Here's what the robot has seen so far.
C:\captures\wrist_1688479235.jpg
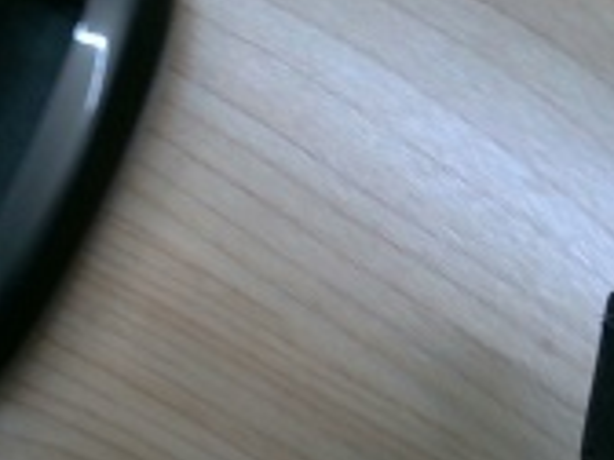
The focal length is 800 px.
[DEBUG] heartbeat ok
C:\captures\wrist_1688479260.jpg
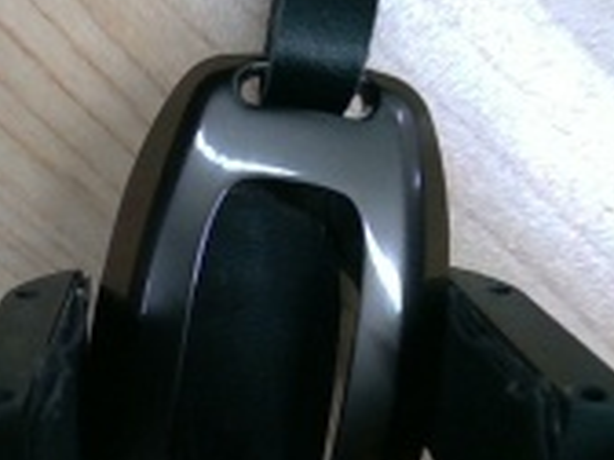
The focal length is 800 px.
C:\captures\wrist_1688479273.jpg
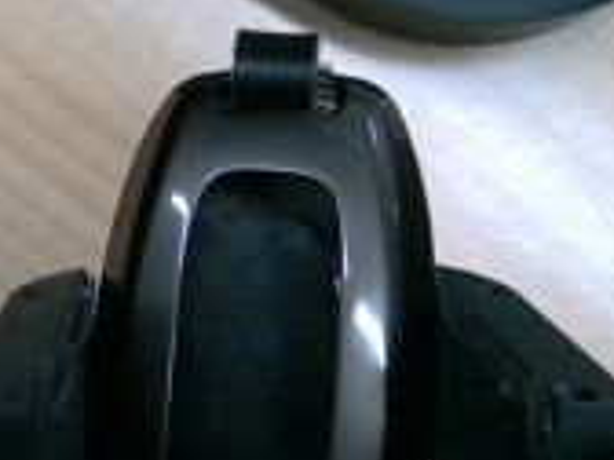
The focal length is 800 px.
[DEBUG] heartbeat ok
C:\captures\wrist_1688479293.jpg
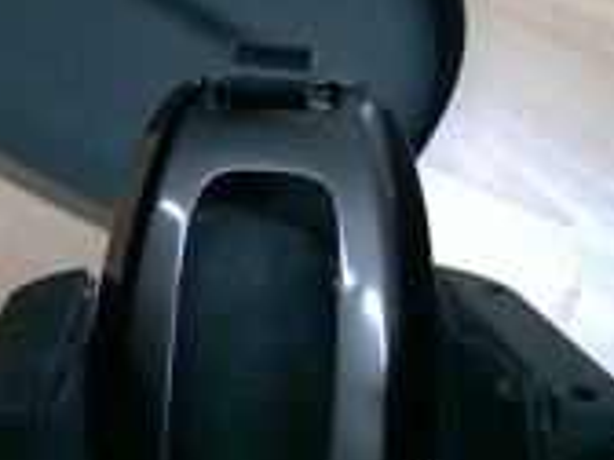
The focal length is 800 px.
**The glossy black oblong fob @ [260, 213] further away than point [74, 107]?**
no

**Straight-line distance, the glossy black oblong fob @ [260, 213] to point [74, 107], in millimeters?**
234 mm

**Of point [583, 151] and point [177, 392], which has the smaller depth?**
point [177, 392]

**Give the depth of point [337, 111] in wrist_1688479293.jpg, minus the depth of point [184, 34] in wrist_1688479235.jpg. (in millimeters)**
-47 mm

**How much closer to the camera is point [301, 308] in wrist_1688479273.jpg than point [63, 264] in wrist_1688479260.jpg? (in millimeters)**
33 mm

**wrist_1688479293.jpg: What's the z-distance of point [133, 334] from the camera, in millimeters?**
83 mm

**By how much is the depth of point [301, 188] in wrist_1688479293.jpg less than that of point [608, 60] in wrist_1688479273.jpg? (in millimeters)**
156 mm

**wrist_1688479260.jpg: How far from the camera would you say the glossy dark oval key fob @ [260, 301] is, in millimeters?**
82 mm

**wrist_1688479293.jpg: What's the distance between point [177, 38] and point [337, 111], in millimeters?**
231 mm

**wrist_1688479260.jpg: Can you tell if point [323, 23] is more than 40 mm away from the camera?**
yes

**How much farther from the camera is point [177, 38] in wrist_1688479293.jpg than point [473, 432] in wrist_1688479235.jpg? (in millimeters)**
179 mm

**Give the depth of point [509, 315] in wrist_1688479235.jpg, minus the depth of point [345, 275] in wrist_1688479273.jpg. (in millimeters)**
45 mm

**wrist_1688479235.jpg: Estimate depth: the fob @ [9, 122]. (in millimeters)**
117 mm

